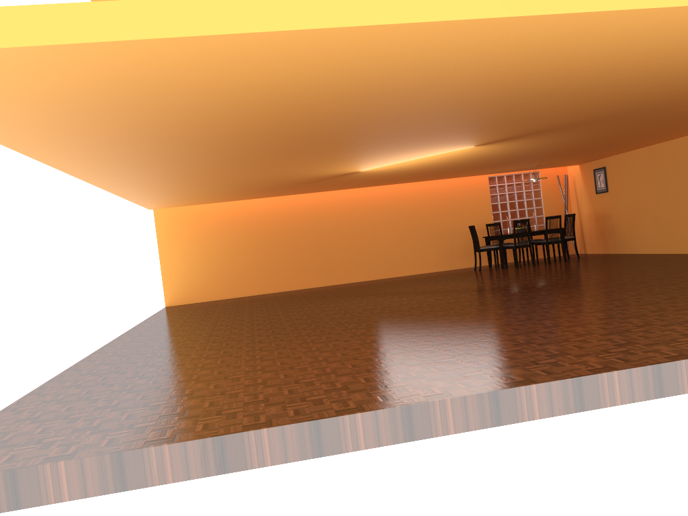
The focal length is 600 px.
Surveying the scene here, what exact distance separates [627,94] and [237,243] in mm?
7370

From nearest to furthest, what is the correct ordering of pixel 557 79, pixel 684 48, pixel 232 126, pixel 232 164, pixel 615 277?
pixel 684 48, pixel 557 79, pixel 232 126, pixel 232 164, pixel 615 277

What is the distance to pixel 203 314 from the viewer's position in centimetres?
838

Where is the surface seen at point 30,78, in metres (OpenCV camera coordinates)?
(-1.49, -0.85, 2.83)

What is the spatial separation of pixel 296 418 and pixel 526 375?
117 cm

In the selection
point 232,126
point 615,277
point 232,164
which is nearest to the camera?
point 232,126

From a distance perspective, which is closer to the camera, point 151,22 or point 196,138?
point 151,22

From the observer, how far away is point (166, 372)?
4.22m

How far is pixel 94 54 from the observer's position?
103 inches

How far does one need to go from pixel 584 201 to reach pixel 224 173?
7.51 metres

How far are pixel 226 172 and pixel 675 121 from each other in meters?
5.26

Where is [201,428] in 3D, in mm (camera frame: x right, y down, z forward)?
(-649, 778, 2710)

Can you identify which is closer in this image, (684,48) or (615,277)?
(684,48)

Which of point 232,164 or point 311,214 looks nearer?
point 232,164

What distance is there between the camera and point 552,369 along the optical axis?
302 centimetres

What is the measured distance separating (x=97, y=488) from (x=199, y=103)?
2.23 m

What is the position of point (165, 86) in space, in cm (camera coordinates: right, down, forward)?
(-96, -93, 321)

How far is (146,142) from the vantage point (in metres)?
4.62

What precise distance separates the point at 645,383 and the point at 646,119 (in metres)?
4.58

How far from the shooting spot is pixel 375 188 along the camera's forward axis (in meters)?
11.2

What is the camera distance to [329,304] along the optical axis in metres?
7.62

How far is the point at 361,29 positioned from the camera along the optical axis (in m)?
2.70

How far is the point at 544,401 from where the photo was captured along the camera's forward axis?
9.19ft
